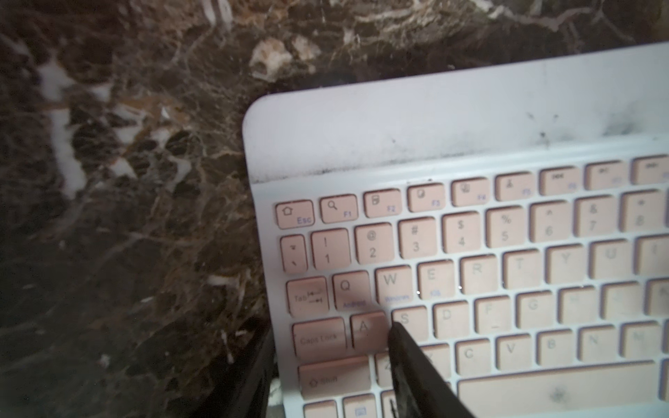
how far is it the spot at (477,214) to the spot at (378,307)
Give it in cm. Digits only.
Answer:
5.2
Quick one: depth of the spot at (561,354)? Give it in cm. Digits only.
Answer:
9.7
Less than 4 centimeters between the lens and the spot at (507,288)? Write 1 for yes and 0 for no.
Answer:
0
Where along the depth axis is the spot at (378,307), counting from the camera? Give it in cm. Digits only.
Answer:
9.3
